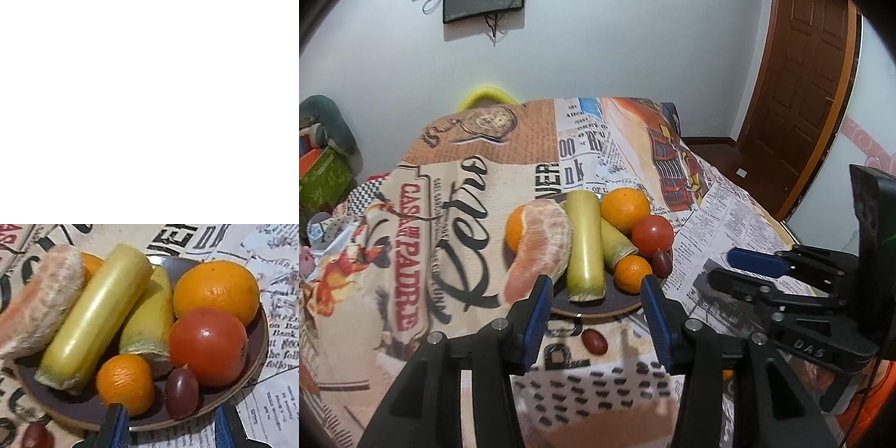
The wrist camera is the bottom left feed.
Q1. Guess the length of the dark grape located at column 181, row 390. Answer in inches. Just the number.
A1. 1.1

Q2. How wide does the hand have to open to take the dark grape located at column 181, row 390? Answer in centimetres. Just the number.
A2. 1.8

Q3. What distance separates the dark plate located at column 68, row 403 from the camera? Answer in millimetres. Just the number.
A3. 212

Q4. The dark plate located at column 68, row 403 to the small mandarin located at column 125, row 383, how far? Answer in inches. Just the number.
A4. 2.0

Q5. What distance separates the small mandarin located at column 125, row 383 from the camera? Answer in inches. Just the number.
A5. 7.4

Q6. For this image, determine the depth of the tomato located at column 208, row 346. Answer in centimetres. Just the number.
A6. 19.1

